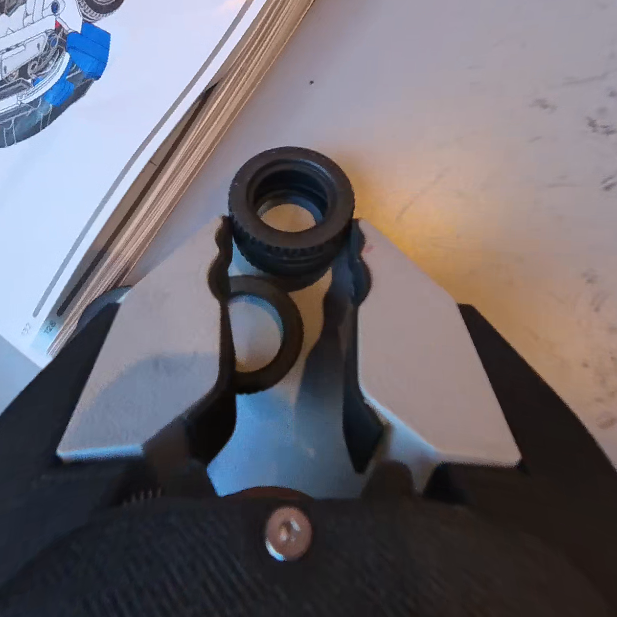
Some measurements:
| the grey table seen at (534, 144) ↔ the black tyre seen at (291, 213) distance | 99 mm |
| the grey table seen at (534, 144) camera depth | 151 mm |
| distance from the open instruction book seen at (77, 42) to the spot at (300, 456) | 177 mm |
